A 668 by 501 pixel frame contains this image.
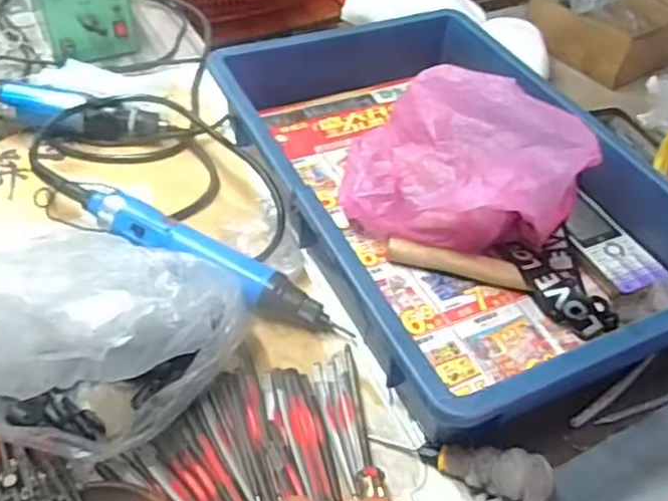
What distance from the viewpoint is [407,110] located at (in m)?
0.583

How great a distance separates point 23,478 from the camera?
1.326 feet

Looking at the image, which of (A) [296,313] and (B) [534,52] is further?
(B) [534,52]

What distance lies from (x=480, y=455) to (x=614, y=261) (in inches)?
9.04

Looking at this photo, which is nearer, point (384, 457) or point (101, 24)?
point (384, 457)

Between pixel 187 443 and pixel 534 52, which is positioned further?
pixel 534 52

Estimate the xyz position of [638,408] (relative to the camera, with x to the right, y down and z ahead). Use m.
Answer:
(0.220, 0.114, 0.492)

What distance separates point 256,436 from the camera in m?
0.444

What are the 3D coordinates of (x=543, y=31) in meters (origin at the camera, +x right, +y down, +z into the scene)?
(0.252, -0.263, 0.817)

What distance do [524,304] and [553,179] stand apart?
0.342ft

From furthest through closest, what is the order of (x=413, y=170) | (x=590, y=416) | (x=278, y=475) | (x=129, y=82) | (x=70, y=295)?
(x=129, y=82) → (x=413, y=170) → (x=590, y=416) → (x=278, y=475) → (x=70, y=295)

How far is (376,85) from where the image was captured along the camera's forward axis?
2.407ft

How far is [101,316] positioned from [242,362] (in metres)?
0.139

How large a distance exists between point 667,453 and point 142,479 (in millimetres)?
346

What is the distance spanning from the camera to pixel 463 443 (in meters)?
0.445

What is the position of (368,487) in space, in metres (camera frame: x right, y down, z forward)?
(0.021, 0.147, 0.421)

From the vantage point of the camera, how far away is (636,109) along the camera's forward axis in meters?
0.759

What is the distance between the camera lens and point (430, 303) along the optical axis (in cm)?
53.7

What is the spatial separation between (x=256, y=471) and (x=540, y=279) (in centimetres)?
26.0

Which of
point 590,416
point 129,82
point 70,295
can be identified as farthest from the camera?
point 129,82

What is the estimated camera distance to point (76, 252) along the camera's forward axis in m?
0.400

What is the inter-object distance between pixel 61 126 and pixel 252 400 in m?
0.335

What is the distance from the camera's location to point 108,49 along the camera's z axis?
752mm
